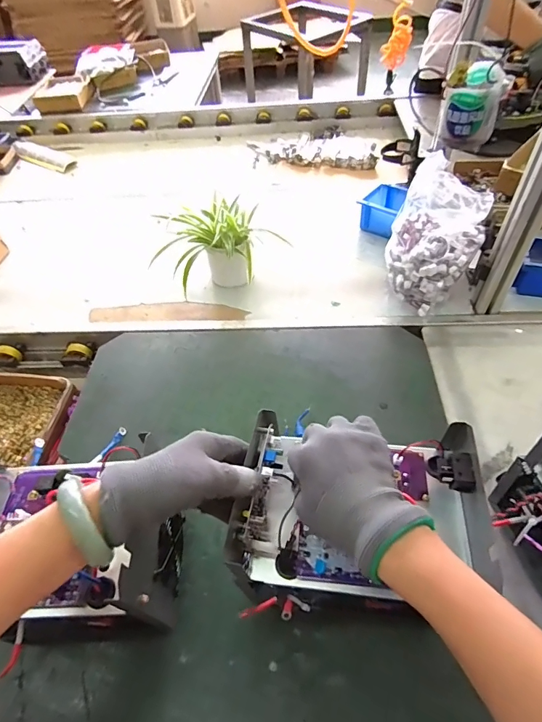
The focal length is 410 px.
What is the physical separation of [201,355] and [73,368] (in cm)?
27.6

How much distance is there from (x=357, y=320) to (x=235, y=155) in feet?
3.055

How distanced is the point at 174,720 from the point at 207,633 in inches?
3.16

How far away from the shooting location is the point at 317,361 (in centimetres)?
69.8

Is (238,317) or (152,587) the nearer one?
(152,587)

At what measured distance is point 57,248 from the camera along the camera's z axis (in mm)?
1002

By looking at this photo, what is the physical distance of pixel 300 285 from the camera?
0.843 m

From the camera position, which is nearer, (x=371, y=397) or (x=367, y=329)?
(x=371, y=397)

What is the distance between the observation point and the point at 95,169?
1.459m

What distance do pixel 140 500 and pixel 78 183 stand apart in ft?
4.685

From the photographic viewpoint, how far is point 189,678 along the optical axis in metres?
0.444

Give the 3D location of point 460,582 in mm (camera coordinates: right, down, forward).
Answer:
(127, 148, 273)

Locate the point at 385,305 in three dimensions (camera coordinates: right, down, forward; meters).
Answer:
(0.222, -0.108, 0.793)

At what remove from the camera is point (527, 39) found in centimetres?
110.9

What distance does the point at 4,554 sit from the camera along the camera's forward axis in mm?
281

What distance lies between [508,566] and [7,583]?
1.713ft

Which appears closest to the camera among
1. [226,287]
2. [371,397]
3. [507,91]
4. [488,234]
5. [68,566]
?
[68,566]

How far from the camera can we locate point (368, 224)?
926 mm

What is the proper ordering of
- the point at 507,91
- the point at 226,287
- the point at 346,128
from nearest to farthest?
the point at 226,287 → the point at 507,91 → the point at 346,128

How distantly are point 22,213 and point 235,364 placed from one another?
0.828m

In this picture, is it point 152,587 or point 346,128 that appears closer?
point 152,587

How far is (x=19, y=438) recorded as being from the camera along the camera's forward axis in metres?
0.711

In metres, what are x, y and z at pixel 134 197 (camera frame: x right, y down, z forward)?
(-0.444, -0.534, 1.332)
